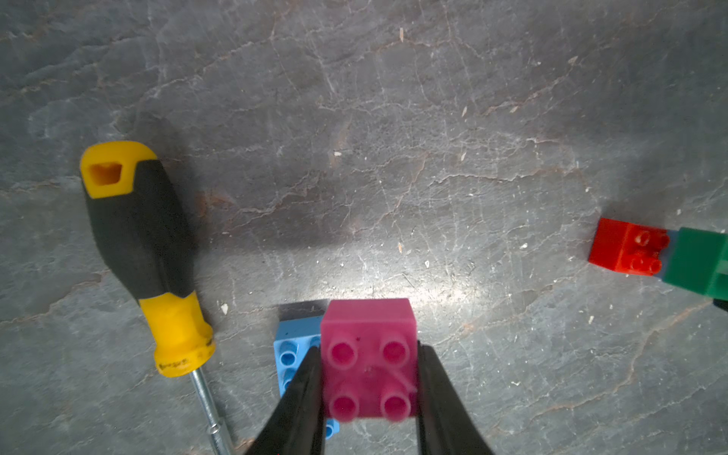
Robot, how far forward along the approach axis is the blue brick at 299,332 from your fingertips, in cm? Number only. 4.0
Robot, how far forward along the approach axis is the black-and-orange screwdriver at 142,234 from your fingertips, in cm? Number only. 3.3
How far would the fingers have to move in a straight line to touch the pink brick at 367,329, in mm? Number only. 23
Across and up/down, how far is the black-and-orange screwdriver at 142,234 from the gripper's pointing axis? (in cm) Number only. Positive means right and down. [-9.6, -3.4]
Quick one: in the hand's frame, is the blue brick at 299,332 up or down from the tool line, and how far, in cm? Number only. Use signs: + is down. 3.0
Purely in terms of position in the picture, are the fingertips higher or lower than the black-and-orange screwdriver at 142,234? lower
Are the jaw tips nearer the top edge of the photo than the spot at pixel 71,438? yes
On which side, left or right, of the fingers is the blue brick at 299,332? left
